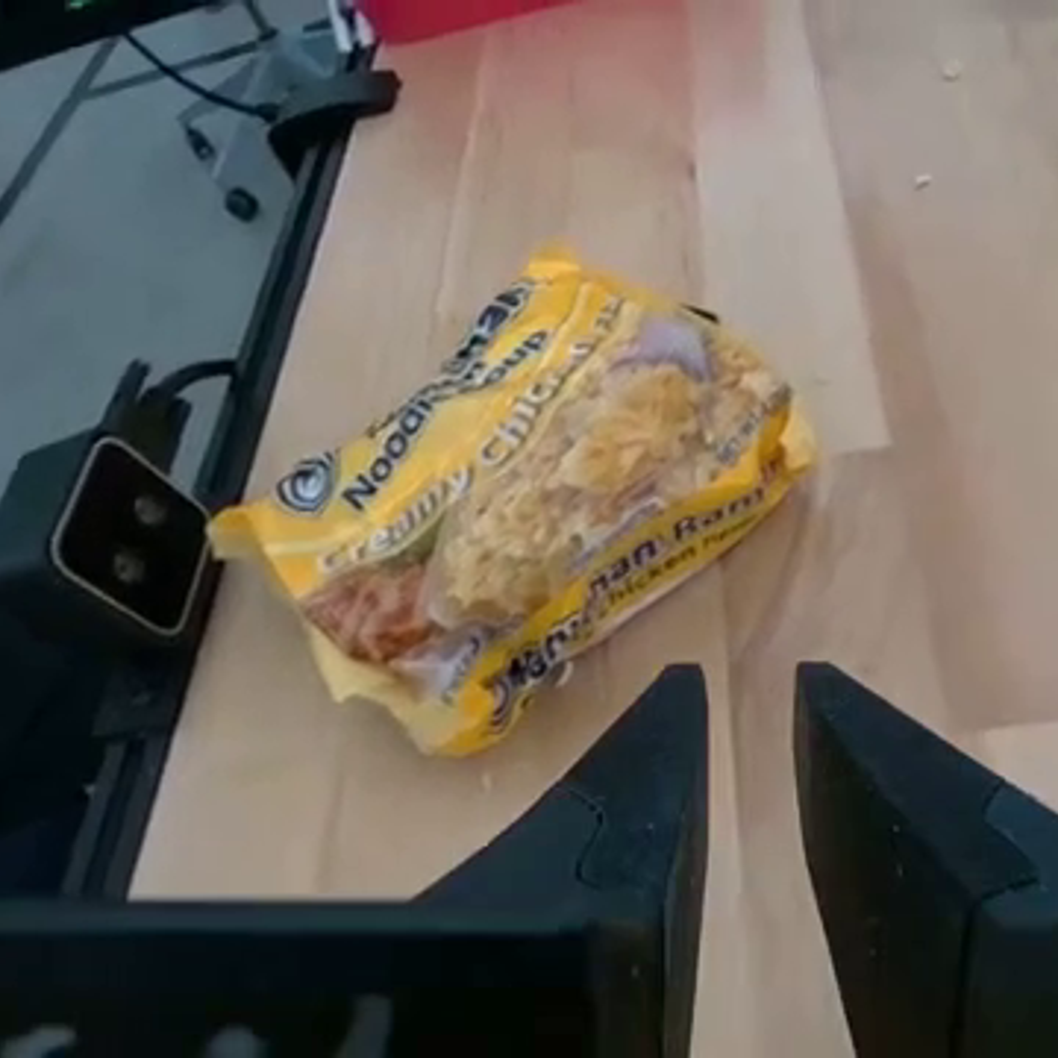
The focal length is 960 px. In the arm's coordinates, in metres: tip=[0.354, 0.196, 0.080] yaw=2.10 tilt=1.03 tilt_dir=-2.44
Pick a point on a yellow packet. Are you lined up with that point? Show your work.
Yellow packet: pixel (515, 501)
Going straight down, the gripper lands at: (859, 920)
Gap right in the picture ≈ -0.061 m
Gap up in the picture ≈ 0.082 m
Picture right, in the arm's axes = (cos(yaw), sin(yaw)) = (cos(2.10), sin(2.10)) = (-0.505, 0.863)
Picture up, in the arm's axes = (-sin(yaw), cos(yaw)) = (-0.863, -0.505)
Move = gap right · picture right + gap up · picture up = -0.061 · (-0.505, 0.863) + 0.082 · (-0.863, -0.505) = (-0.040, -0.094) m
Goal = tip + move = (0.354, 0.196) + (-0.040, -0.094) = (0.314, 0.102) m
Length of the move = √((-0.040)² + (-0.094)²) = 0.102 m
Lined up (within 0.02 m)? 0.102 ≥ 0.02, so no
